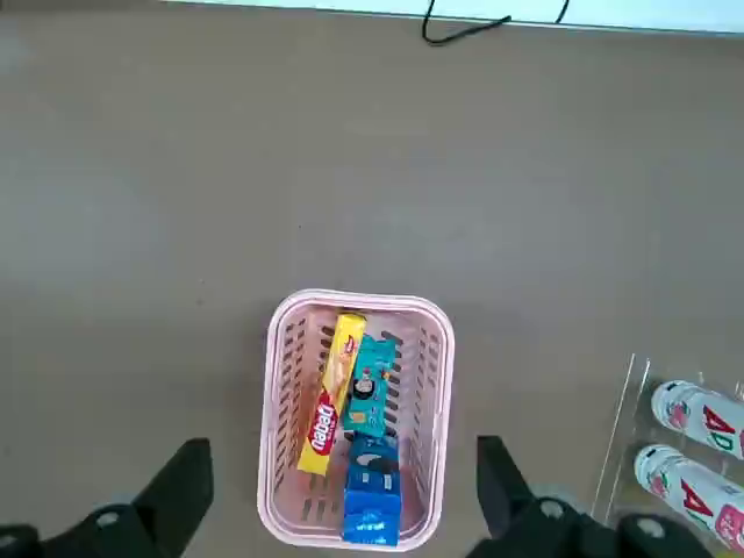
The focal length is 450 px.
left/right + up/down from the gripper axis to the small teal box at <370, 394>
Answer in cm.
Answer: Right by 0.2cm, down by 14.5cm.
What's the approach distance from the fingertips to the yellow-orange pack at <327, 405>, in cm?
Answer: 36.5cm.
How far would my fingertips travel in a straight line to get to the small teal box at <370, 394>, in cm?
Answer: 44.9cm.
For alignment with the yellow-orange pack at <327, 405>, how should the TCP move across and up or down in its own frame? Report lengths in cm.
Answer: Left by 4.8cm, down by 13.6cm.
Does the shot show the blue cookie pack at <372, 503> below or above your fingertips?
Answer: Below.
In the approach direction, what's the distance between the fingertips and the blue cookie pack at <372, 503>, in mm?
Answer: 277mm.
